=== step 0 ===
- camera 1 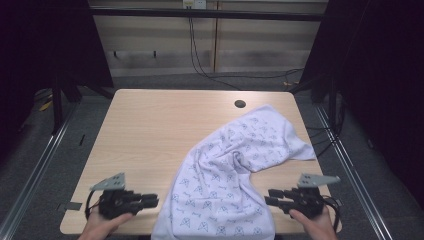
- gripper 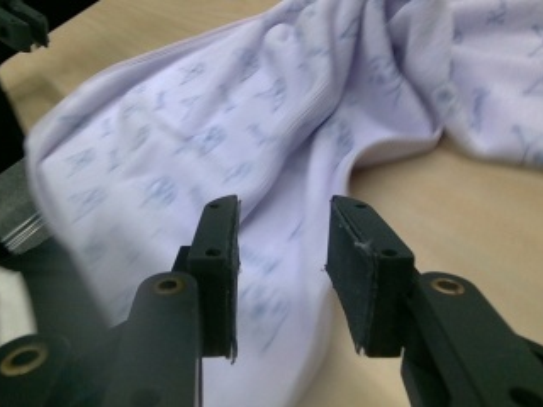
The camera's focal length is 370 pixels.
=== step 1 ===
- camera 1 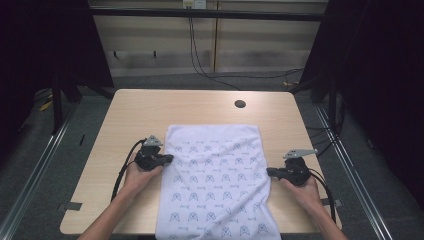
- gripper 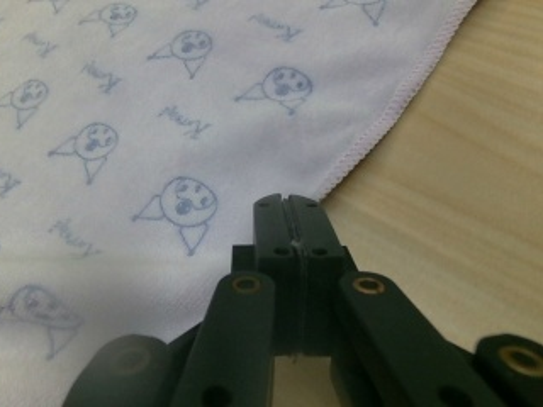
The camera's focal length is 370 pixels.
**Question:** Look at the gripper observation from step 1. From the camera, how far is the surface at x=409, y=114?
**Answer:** roughly 0.141 m

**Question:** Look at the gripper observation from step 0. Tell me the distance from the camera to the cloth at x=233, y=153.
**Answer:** roughly 0.252 m

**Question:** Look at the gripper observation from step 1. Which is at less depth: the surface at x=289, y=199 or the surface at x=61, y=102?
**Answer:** the surface at x=289, y=199

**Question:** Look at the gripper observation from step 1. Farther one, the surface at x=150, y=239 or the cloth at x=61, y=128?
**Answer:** the cloth at x=61, y=128

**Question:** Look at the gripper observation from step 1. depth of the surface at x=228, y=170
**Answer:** roughly 0.134 m

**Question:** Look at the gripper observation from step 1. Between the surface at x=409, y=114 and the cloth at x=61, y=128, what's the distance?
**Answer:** roughly 0.152 m

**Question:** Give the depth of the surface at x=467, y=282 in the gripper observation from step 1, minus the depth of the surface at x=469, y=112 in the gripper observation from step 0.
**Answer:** -0.098 m

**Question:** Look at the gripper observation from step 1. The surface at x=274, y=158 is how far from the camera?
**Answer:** roughly 0.133 m

